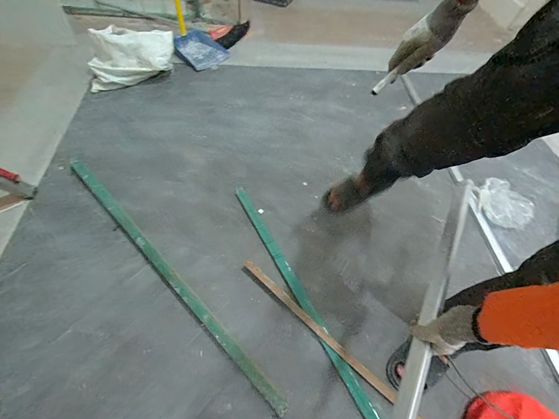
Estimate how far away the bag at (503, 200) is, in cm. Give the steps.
Opposite edges: (479, 186), (526, 225)
Actual size ≈ 27.3 cm
Apparent size = √((526 − 479)² + (225 − 186)²) = 61 px
Focal length ≈ 270 px
Distance = focal length × actual size ÷ apparent size = 270 × 27.3 ÷ 61 = 120.8 cm
